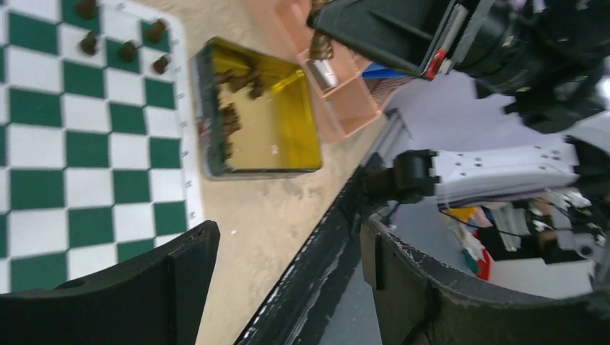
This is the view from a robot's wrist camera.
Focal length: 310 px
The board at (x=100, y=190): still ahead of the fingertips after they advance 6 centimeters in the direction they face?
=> yes
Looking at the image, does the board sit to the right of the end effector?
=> no
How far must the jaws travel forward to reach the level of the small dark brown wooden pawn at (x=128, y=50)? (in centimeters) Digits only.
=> 24.2
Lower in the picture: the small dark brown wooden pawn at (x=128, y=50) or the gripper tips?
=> the gripper tips
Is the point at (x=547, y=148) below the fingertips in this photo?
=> no
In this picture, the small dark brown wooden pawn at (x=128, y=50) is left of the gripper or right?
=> left
